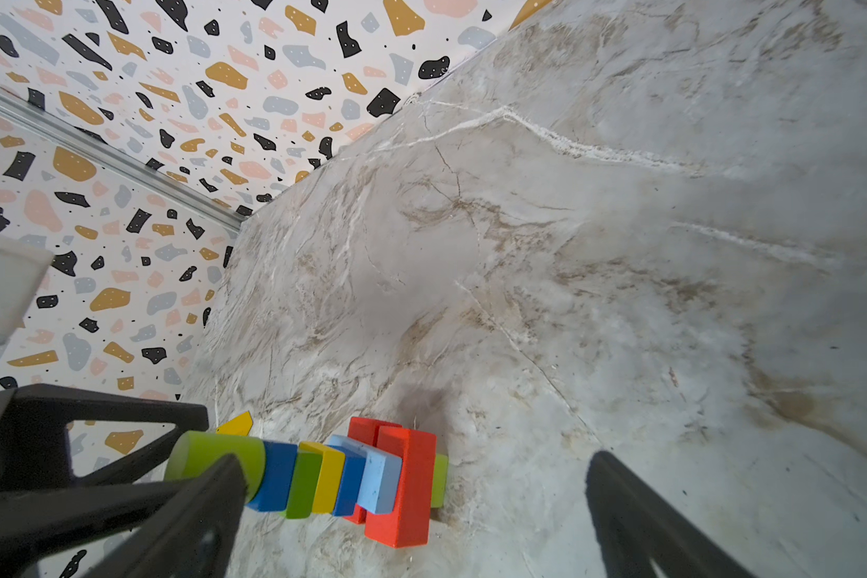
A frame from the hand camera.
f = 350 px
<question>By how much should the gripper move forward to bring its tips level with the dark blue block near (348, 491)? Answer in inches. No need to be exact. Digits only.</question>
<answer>3</answer>
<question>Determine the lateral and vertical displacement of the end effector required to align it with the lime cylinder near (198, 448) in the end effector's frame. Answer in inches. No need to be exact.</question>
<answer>left: 4, down: 2</answer>
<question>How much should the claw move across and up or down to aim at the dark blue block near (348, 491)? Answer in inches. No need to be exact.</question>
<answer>left: 2, down: 5</answer>
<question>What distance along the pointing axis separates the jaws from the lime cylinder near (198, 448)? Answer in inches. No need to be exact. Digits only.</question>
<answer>2</answer>
